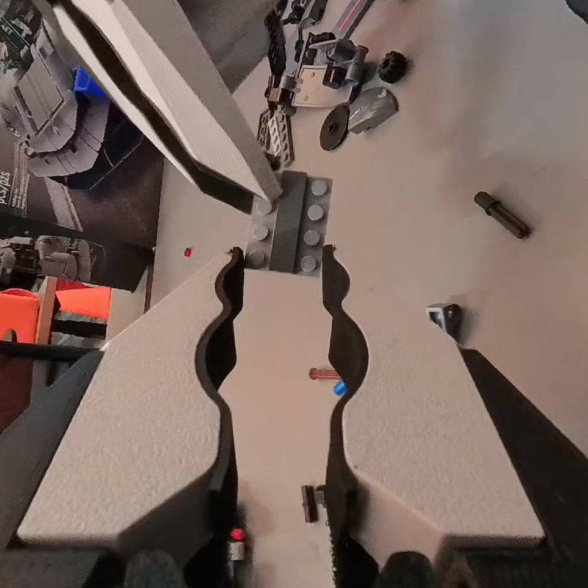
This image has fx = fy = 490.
Give an estimate of the distance between the point at (1,78) and the point at (154,536).
(A) 37.0 cm
(B) 53.5 cm
(C) 25.6 cm
B
How much farther from the viewer is the point at (292,288) than the point at (152,471)?
(A) 20.5 cm
(B) 10.8 cm
(C) 38.7 cm
A
Please identify which of the point at (524,32) and the point at (191,462) is nearest the camera.
(A) the point at (524,32)
(B) the point at (191,462)
B
How far does the camera sit from the point at (154,536)?
(A) 12.2 cm
(B) 6.4 cm
(C) 3.3 cm
B
From where the camera sits, does the point at (1,78) lie nearer than the point at (52,551)?
(A) No
(B) Yes
A
In the actual world, the point at (292,288) is how far from the point at (191,462)?
(A) 13.8 cm
(B) 20.6 cm
B
In the actual world, the point at (524,32) is how far from the point at (52,551)?
(A) 12.2 cm
(B) 20.6 cm
B
